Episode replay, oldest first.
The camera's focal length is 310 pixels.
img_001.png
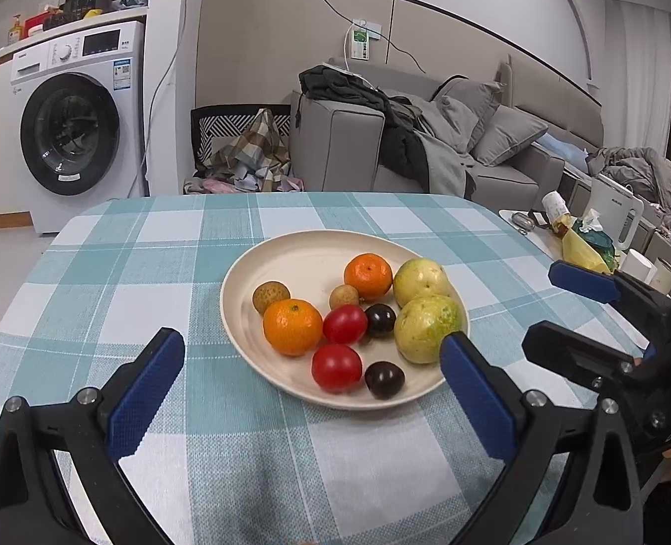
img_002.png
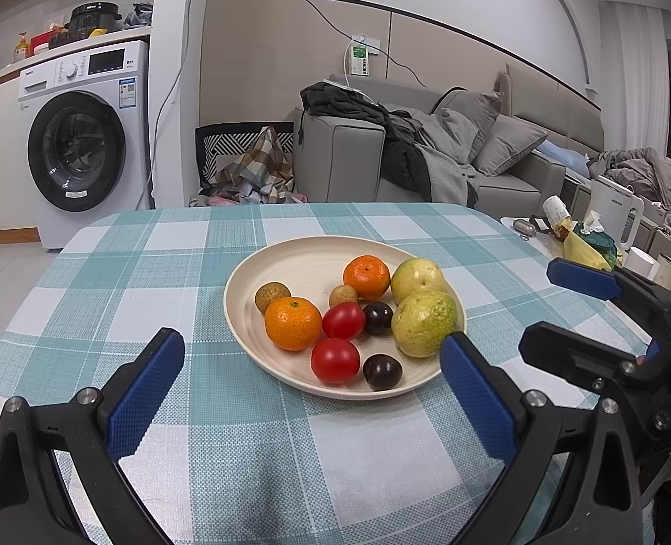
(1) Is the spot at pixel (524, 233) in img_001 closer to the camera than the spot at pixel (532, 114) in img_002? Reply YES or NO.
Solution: YES.
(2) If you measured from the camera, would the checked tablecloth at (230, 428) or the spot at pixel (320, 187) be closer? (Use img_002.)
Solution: checked tablecloth at (230, 428)
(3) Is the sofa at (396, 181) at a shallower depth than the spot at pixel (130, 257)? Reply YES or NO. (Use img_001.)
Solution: NO.
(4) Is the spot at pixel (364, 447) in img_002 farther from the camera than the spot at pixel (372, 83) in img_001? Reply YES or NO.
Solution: NO.
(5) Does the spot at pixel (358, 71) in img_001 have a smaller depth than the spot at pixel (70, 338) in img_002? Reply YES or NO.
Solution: NO.
